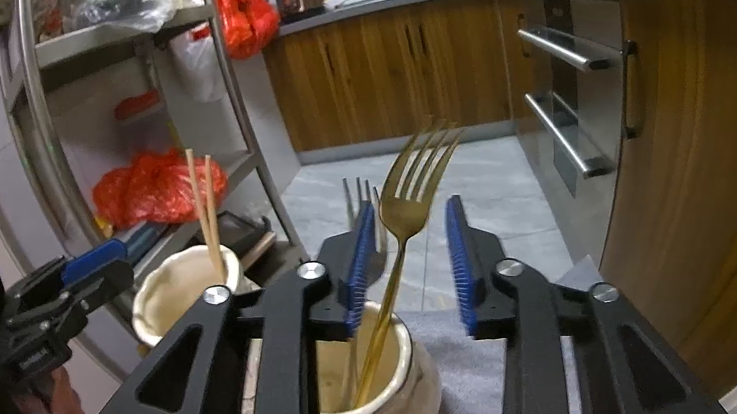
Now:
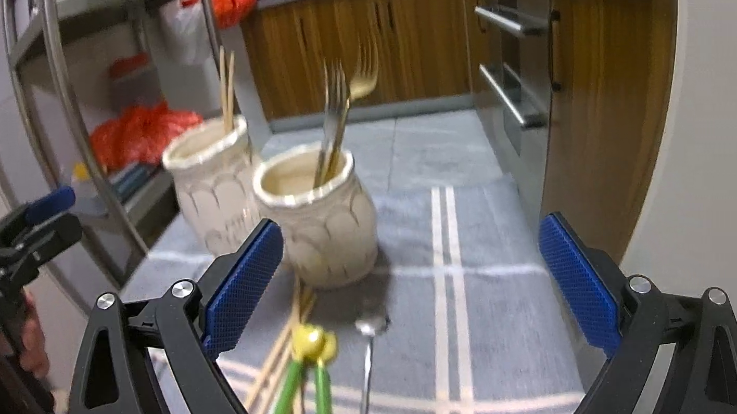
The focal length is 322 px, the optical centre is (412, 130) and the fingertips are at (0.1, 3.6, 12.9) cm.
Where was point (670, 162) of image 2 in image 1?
out of view
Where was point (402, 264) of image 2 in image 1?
out of view
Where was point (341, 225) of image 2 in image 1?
out of view
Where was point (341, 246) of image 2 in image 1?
out of view
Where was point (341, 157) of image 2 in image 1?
[393, 340]
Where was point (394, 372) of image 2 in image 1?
out of view
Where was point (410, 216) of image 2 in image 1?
[482, 355]
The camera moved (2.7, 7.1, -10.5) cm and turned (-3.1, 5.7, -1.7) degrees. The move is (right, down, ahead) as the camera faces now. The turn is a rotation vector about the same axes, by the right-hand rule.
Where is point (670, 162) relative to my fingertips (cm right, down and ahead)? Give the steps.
In image 1: out of view, so can't triangulate
Depth by eye ~ 13.8 cm
Right of the camera ~ 14.6 cm
Down from the camera ~ 1.8 cm
From the fingertips = (right, down, depth) - fingertips = (14.6, 1.8, 13.8) - (0.1, 3.6, 12.9) = (14.5, -1.8, 0.9) cm
Between the fingers? no
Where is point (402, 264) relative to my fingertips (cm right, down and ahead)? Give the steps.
In image 1: out of view, so can't triangulate
Depth by eye ~ 25.7 cm
Right of the camera ~ -0.9 cm
Down from the camera ~ 11.5 cm
From the fingertips = (right, down, depth) - fingertips = (-0.9, 11.5, 25.7) - (0.1, 3.6, 12.9) = (-1.0, 7.9, 12.8) cm
Between the fingers? no
